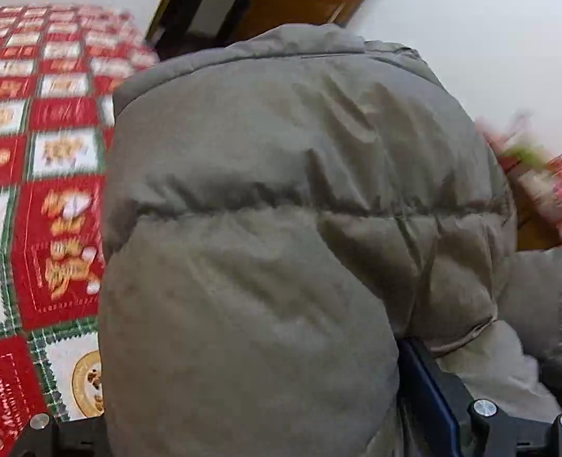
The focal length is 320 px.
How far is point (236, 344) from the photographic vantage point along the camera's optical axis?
63mm

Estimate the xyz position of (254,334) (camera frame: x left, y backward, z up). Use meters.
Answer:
(0.006, -0.064, -0.022)

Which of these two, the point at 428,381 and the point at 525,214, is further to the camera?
the point at 525,214

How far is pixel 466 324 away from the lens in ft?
0.346

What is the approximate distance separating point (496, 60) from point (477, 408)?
6.311 ft

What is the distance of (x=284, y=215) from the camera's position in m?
0.078

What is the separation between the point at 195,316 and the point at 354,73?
3.40 inches

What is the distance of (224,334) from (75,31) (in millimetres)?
903

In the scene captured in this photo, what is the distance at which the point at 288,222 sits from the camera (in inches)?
3.03

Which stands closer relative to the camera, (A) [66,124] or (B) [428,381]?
(B) [428,381]

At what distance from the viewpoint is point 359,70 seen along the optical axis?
9.6 cm

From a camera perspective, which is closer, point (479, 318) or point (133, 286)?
point (133, 286)

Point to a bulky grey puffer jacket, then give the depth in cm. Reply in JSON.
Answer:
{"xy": [258, 211], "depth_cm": 7.7}

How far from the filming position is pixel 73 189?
0.260 metres

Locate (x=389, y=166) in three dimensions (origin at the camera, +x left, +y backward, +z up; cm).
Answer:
(-3.1, -8.9, 1.8)

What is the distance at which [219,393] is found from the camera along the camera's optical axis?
0.058 m

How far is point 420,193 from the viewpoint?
3.58 inches

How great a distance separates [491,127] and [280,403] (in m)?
1.826
